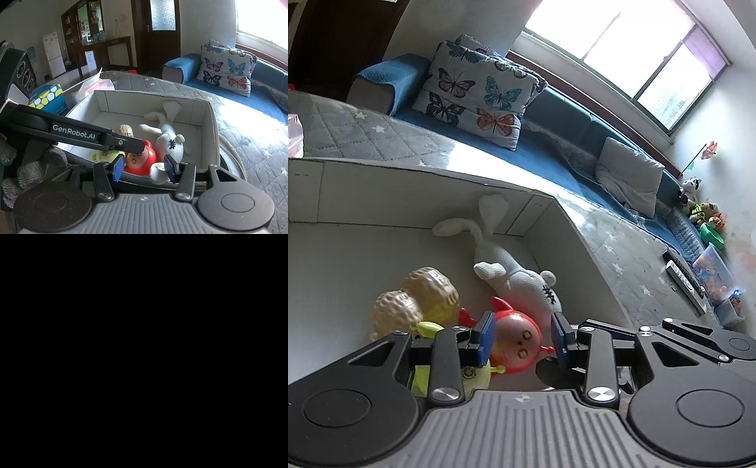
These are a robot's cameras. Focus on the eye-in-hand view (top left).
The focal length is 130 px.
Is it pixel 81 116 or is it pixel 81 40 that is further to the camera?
pixel 81 40

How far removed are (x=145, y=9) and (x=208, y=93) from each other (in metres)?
2.33

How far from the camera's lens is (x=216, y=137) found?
0.18 m

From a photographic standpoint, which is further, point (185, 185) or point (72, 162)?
point (72, 162)

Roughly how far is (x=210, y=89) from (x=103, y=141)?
1.23 m

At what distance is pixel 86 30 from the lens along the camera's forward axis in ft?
10.21

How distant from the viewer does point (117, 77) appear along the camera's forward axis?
0.59 metres

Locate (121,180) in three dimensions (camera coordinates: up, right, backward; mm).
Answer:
(-64, -26, -146)

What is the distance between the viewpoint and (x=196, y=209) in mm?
47

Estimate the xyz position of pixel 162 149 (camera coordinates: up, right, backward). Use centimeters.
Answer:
(-3.7, 2.8, -19.8)

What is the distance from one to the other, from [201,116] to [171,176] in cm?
21.5

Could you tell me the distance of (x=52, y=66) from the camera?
2973 mm

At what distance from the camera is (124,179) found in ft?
0.47

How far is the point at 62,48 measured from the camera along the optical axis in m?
3.23

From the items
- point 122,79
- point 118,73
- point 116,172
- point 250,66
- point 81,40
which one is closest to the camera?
point 116,172

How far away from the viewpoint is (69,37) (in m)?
3.06

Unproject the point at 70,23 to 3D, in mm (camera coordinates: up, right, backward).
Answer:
(3049, -2205, -2659)

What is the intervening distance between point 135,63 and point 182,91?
7.100 feet

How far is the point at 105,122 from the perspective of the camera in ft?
1.06

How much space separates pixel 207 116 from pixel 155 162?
142mm

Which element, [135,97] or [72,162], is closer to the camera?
[72,162]

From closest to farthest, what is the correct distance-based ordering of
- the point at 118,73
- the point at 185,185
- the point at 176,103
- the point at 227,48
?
the point at 185,185 < the point at 176,103 < the point at 118,73 < the point at 227,48

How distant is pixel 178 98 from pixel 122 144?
7.00 inches
